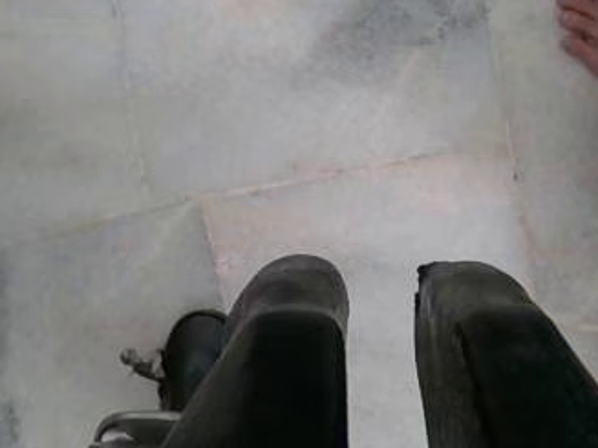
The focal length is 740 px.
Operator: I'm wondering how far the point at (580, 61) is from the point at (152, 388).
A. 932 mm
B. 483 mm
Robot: B
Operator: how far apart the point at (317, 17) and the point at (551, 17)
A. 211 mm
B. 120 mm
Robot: A
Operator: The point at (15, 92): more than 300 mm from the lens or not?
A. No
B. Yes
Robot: B
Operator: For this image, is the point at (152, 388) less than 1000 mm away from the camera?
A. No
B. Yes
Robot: B
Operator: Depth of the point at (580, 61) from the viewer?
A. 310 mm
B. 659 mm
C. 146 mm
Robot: B
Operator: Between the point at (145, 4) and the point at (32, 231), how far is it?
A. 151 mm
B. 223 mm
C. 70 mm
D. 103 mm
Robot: B
